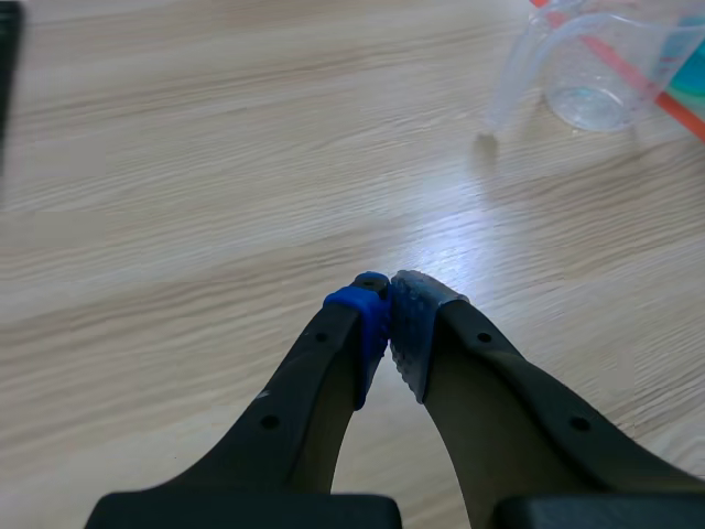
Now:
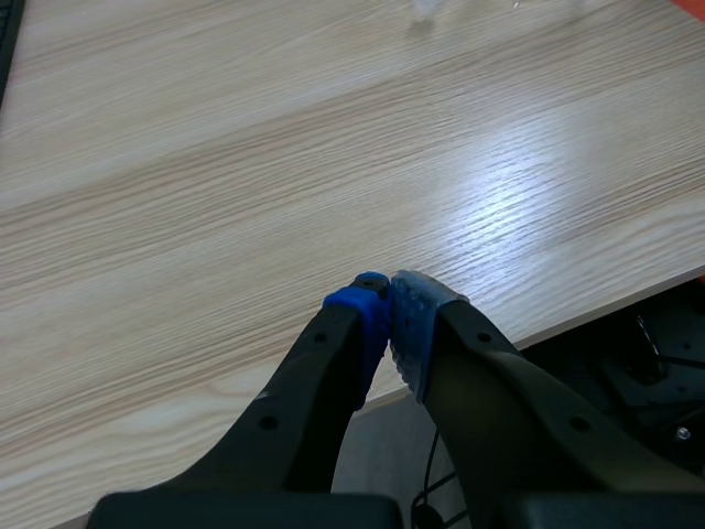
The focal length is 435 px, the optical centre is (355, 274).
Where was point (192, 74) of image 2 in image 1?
[237, 162]
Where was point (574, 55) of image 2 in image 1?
[640, 196]
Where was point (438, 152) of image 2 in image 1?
[529, 295]
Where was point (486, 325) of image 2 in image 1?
on the gripper
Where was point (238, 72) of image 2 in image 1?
[292, 167]
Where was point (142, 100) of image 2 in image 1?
[180, 188]
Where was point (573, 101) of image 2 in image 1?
[649, 249]
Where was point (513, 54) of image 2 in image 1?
[582, 187]
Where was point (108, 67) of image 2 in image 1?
[132, 139]
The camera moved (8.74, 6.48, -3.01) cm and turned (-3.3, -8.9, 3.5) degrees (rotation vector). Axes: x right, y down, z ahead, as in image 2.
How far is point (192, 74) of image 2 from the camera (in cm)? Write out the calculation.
Same point in image 1: (237, 162)
Lens distortion: small
Corrected for the turn = (237, 162) rotated by (3.3, 8.9, -3.5) degrees = (299, 144)
Parallax in x = 299 - 192 = 107 px
Pixels from centre = 299 - 355 = -56 px
Depth = (focal length × move right - pixels from centre × move ahead) / parallax = (435 × 8.74 - (-56) × (-3.01)) / 107 = (3801.9 - 168.56) / 107 = 3633.34 / 107 = 34.0 cm
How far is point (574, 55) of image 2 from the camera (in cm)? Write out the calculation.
Same point in image 1: (640, 196)
Lens distortion: small
Corrected for the turn = (640, 196) rotated by (3.3, 8.9, -3.5) degrees = (747, 136)
Parallax in x = 747 - 574 = 173 px
Pixels from centre = 747 - 355 = 392 px
Depth = (focal length × move right - pixels from centre × move ahead) / parallax = (435 × 8.74 - 392 × (-3.01)) / 173 = (3801.9 - (-1179.92)) / 173 = 4981.82 / 173 = 28.8 cm
